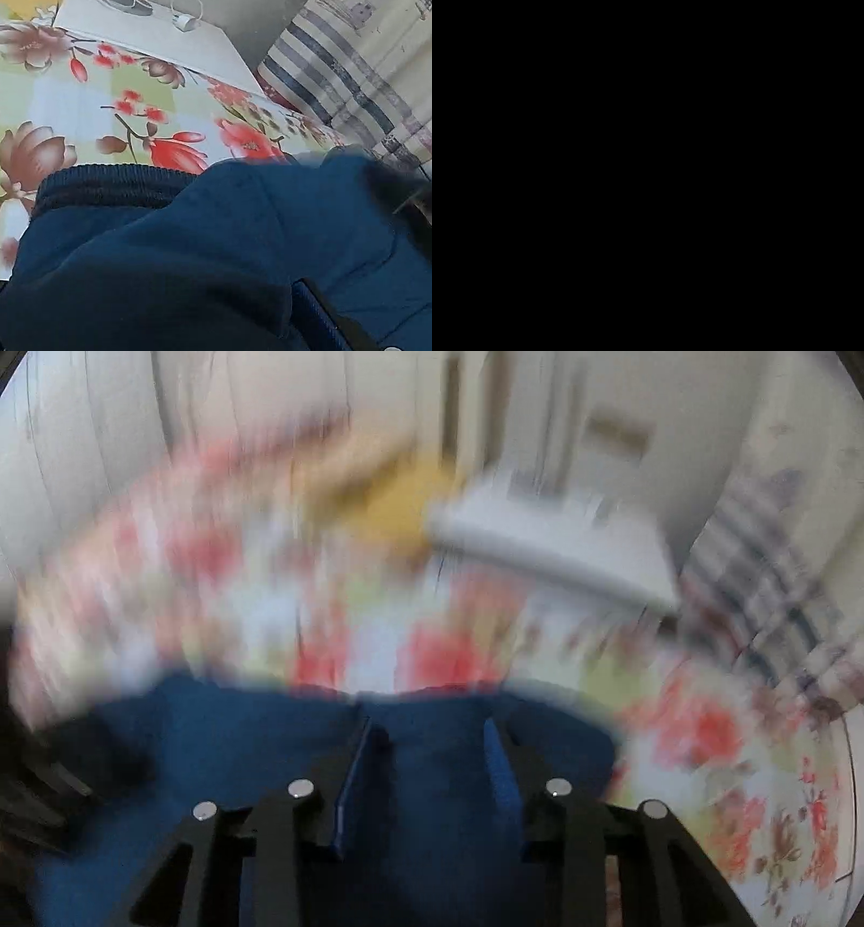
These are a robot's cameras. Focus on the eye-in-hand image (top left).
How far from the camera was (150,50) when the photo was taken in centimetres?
67.3

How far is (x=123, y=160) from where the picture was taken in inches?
7.96

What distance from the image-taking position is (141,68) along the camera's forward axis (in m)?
0.292

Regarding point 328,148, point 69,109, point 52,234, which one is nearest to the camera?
point 52,234

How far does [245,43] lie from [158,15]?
379mm

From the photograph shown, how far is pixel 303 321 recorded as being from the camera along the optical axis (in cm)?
10.1

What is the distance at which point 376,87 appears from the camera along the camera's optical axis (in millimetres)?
717

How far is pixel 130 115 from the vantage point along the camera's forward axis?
0.234 m

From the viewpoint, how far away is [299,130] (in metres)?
0.395

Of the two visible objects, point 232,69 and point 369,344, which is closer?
point 369,344

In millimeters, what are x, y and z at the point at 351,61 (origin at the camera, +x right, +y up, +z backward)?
(380, 306, -822)

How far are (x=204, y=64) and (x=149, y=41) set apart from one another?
14.2cm

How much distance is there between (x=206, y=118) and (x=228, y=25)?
89.1 centimetres

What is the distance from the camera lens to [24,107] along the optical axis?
18.3cm

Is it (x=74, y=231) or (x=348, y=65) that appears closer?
(x=74, y=231)

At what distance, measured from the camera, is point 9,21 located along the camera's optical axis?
0.784ft

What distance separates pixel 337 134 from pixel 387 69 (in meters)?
0.375

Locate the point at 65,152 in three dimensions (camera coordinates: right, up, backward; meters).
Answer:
(-0.087, 0.014, -0.180)

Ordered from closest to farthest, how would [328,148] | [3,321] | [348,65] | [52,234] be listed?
[3,321] < [52,234] < [328,148] < [348,65]

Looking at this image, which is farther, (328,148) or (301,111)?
(301,111)

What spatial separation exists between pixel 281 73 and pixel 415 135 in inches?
16.54

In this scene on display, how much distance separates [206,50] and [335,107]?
1.209 feet

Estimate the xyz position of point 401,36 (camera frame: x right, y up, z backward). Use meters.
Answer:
(0.475, 0.339, -0.683)
